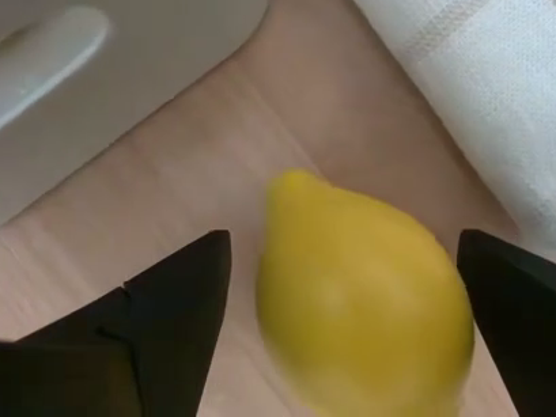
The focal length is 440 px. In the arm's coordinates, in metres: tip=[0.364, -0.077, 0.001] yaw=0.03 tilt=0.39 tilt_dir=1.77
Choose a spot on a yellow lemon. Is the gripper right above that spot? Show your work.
Yellow lemon: at (366, 302)
Going straight down, the gripper lands at: (348, 253)
Gap right in the picture ≈ 0.003 m
Gap up in the picture ≈ -0.005 m
Picture right, in the arm's axes = (cos(yaw), sin(yaw)) = (cos(0.03), sin(0.03)) = (1.000, 0.030)
Picture up, in the arm's axes = (-sin(yaw), cos(yaw)) = (-0.030, 1.000)
Move = gap right × picture right + gap up × picture up = 0.003 × (1.000, 0.030) + (-0.005) × (-0.030, 1.000) = (0.003, -0.005) m
Goal = tip + move = (0.364, -0.077) + (0.003, -0.005) = (0.367, -0.082) m
Length of the move = √(0.003² + (-0.005)²) = 0.006 m
Lined up (within 0.02 m)? 0.006 < 0.02, so yes
